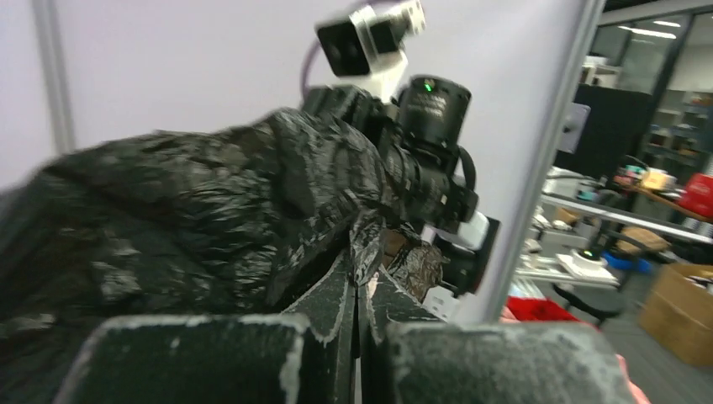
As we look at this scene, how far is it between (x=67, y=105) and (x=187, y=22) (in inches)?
12.46

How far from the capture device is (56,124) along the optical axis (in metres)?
0.75

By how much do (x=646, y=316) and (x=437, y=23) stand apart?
2.37 meters

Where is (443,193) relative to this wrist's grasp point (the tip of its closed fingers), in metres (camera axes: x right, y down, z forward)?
(0.075, -0.028, 0.179)

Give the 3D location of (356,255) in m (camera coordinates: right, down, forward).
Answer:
(-0.002, 0.017, 0.121)

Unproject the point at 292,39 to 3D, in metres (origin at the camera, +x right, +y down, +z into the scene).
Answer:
(-0.135, -0.315, 0.694)

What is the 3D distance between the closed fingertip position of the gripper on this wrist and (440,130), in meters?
0.18

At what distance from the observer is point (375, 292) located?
92mm

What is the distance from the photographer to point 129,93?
73.5 cm

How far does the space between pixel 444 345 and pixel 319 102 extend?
0.22 meters

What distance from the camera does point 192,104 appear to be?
74.2 cm

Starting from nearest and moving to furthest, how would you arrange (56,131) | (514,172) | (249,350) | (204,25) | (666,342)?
1. (249,350)
2. (514,172)
3. (204,25)
4. (56,131)
5. (666,342)

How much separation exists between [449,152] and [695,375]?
2289 mm

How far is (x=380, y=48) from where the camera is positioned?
24.9 centimetres

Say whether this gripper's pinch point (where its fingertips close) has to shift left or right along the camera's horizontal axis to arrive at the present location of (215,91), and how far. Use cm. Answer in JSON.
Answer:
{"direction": "left", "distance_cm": 29.5}

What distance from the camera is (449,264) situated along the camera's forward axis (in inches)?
18.59

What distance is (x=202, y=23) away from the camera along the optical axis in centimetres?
68.7

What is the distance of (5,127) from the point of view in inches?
26.06

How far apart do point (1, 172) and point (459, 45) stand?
0.83 metres

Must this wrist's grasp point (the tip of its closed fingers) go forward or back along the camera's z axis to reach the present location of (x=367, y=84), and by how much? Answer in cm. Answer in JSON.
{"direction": "forward", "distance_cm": 10.9}

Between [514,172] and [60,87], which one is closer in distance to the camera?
[514,172]

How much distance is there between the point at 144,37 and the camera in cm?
69.6

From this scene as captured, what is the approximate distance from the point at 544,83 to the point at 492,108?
0.08 m

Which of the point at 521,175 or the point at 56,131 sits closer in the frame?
the point at 521,175

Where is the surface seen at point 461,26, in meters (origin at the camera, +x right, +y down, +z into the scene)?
(0.131, -0.234, 0.478)

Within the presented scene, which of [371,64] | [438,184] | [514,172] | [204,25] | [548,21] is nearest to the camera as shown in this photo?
[371,64]
